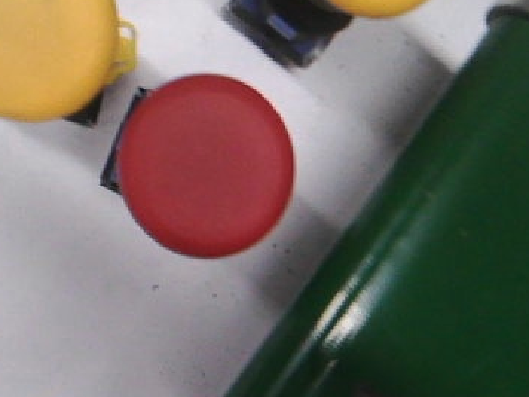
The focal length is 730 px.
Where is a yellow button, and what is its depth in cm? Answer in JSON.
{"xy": [27, 37], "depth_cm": 14.4}
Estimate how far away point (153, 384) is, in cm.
23.5
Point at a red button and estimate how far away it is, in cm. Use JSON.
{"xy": [205, 156], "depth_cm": 15.2}
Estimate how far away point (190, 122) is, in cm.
15.1
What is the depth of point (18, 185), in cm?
21.9
